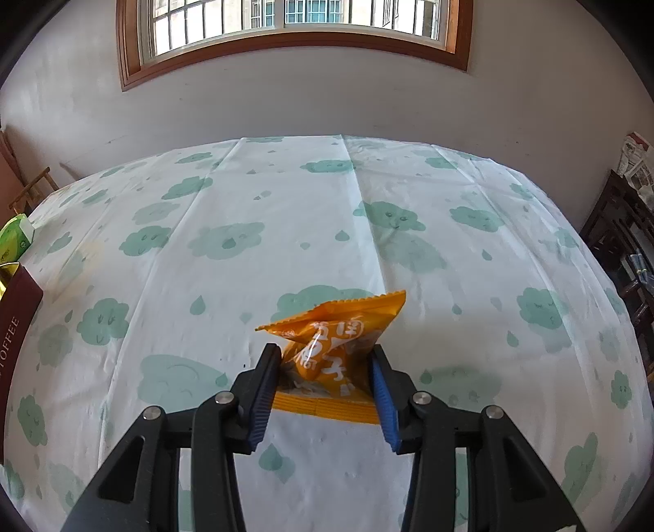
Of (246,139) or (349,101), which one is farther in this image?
(349,101)

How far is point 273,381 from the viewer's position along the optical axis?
97mm

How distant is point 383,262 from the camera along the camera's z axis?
18.0 cm

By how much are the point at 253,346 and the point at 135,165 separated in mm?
468

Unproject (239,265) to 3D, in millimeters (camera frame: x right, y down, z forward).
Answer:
(-61, -13, 177)

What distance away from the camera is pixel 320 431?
0.351 ft

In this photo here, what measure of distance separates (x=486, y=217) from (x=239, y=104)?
39.94 inches

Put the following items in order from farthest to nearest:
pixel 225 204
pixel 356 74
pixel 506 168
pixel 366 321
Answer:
pixel 356 74 → pixel 506 168 → pixel 225 204 → pixel 366 321

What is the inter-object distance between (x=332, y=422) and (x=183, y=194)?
277 millimetres

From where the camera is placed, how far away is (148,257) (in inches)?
7.18

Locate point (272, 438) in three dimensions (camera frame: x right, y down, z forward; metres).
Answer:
(-0.024, 0.076, 0.104)

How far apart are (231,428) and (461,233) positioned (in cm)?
23.3

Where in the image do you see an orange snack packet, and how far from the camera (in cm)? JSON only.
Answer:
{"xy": [331, 348], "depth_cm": 9.8}

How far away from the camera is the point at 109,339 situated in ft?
0.425

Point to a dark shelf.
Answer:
(626,246)

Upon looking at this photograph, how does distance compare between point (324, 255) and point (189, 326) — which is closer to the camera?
point (189, 326)

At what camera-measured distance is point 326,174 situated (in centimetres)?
27.3

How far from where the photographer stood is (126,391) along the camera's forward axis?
109 millimetres

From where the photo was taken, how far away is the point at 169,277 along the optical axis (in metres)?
0.168
